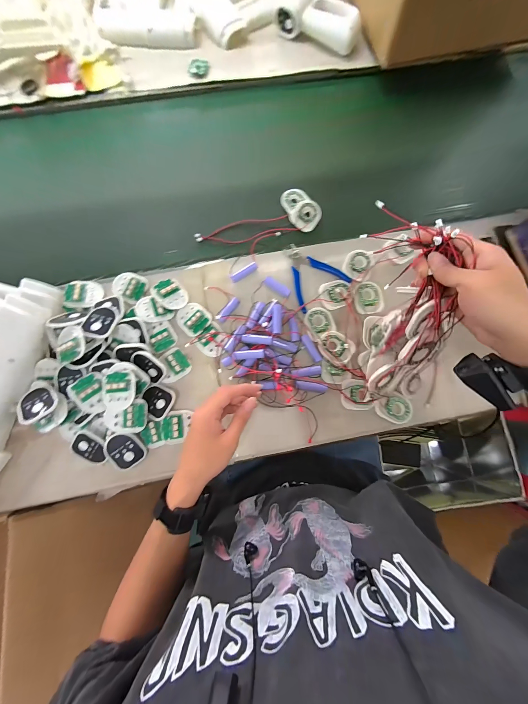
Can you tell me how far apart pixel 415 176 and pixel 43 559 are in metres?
1.068

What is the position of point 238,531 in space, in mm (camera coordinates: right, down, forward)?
(-35, 247, 378)

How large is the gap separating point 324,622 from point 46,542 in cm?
46.7

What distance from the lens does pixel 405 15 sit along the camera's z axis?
49.1cm

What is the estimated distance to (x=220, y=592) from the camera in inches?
10.54

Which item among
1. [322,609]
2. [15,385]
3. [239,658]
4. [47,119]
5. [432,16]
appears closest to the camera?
[239,658]

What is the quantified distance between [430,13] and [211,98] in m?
0.433

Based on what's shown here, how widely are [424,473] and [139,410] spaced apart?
1.171 m

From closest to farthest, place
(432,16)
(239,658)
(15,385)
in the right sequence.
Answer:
(239,658)
(15,385)
(432,16)

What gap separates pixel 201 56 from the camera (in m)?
0.585

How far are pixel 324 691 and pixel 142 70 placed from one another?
3.076 ft

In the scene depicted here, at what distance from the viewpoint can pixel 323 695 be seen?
17.3 cm

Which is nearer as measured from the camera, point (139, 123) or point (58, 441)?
point (58, 441)

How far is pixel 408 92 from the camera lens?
579 mm

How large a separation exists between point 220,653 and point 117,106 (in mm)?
887

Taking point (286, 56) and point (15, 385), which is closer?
point (15, 385)

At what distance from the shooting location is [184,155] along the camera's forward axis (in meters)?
0.691

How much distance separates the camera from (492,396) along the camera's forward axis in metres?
0.296

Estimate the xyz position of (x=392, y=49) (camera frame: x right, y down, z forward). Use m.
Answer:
(0.247, -0.583, 0.528)

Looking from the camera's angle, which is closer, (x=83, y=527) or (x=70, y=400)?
(x=70, y=400)

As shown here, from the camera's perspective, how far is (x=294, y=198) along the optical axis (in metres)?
0.533

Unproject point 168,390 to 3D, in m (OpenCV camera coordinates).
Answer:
(-0.155, 0.062, 0.443)

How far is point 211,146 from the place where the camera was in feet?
2.247
